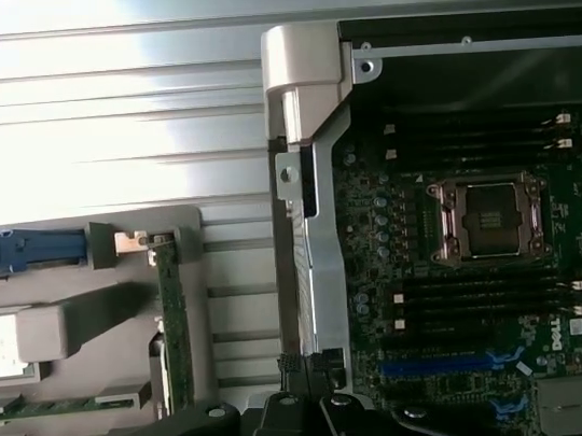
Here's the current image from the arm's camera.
point (280, 413) z distance from camera - 9.9 cm.
closest between point (513, 158) and point (391, 22) - Point (391, 22).
camera depth of point (428, 215) - 35.6 cm.
farther one between point (110, 178) and point (472, 88) - Point (110, 178).
camera-to-point (149, 188) distance - 36.7 cm.
point-to-point distance point (391, 22)–point (472, 88) - 13.7 cm.
